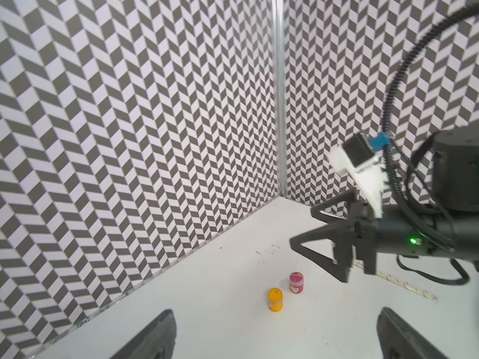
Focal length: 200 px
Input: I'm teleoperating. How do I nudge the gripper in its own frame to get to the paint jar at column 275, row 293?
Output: right by 2.0 cm; down by 28.4 cm; forward by 24.8 cm
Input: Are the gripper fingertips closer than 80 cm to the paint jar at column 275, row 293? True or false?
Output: true
